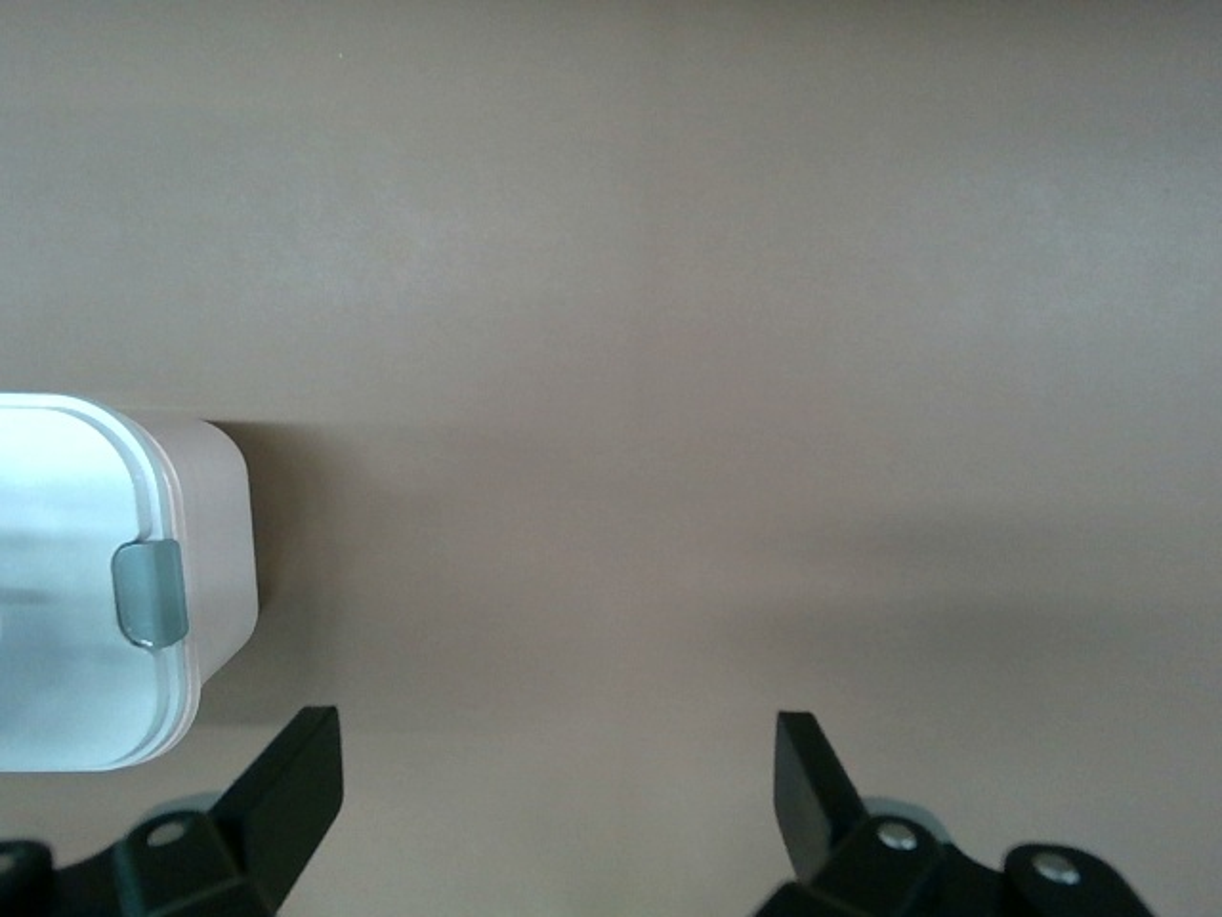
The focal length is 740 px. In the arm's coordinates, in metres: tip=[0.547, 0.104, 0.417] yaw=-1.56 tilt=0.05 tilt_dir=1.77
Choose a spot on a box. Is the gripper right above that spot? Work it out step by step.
Box: at (77, 574)
Spot straight below the gripper: (621, 471)
Gap right in the image: about -0.313 m
Gap up in the image: about -0.036 m
Image right, in the arm's axes = (cos(yaw), sin(yaw)) = (cos(-1.56), sin(-1.56)) = (0.011, -1.000)
Image up, in the arm's axes = (-sin(yaw), cos(yaw)) = (1.000, 0.011)
Move = gap right * image right + gap up * image up = -0.313 * (0.011, -1.000) + (-0.036) * (1.000, 0.011) = (-0.039, 0.313) m
New position = tip + move = (0.547, 0.104) + (-0.039, 0.313) = (0.508, 0.417) m
Distance to move = sqrt((-0.039)^2 + 0.313^2) = 0.315 m
Lined up (within 0.02 m)? 0.315 >= 0.02, so no
